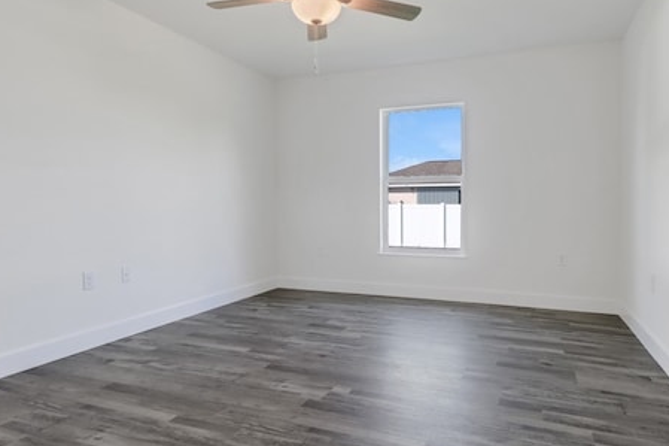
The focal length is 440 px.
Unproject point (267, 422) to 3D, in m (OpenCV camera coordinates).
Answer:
(-0.31, 0.94, 2.09)

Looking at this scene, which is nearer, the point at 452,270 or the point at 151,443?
the point at 151,443

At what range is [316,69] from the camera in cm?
473

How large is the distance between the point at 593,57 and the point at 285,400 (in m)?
4.00

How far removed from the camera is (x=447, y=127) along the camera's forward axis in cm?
473

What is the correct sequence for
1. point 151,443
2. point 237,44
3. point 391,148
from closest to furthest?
point 151,443, point 237,44, point 391,148

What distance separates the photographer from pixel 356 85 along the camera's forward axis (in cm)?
503

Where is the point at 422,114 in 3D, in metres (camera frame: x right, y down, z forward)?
(0.98, -1.20, 4.87)

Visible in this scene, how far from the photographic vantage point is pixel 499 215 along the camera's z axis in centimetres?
440

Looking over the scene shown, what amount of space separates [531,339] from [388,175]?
8.11 feet

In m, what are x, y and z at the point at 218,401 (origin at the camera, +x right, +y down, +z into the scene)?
(-0.60, 0.93, 2.33)

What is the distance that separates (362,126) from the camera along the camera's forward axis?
16.5 ft

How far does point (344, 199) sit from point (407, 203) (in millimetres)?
727

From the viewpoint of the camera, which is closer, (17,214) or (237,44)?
(17,214)

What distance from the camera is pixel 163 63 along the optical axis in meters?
3.88

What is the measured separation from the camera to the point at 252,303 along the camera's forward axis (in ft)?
15.3

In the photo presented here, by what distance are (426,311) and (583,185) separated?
1.91 m

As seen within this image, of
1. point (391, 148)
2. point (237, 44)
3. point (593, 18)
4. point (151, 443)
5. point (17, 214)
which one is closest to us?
point (151, 443)

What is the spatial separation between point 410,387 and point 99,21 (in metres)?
3.29

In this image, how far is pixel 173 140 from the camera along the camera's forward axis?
13.2 feet

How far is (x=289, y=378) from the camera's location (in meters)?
2.62

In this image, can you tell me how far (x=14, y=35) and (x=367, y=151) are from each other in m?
3.19

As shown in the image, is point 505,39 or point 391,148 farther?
point 391,148
